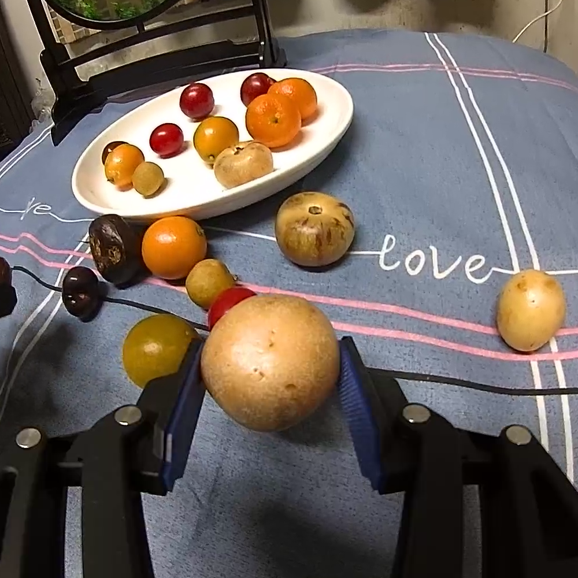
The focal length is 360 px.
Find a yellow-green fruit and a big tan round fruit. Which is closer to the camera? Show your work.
Yellow-green fruit: pixel (155, 345), depth: about 14.8 cm
Big tan round fruit: pixel (270, 358), depth: about 9.5 cm
Comparison: 9.5 < 14.8
Closer to the camera: big tan round fruit
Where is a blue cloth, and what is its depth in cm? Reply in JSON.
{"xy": [485, 165], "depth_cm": 22.0}
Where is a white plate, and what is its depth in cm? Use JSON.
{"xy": [190, 178], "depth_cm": 28.1}
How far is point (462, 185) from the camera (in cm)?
21.4
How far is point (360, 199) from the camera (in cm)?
22.8
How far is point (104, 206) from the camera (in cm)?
26.1
